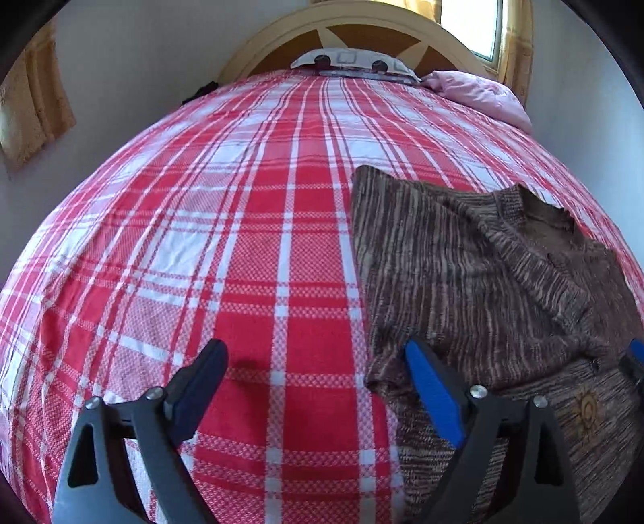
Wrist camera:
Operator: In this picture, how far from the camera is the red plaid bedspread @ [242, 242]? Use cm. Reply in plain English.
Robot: I'd say 16.8 centimeters.
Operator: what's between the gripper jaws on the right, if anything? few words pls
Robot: possibly the brown knit fabric
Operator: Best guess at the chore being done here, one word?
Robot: folding
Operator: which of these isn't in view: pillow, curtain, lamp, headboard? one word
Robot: lamp
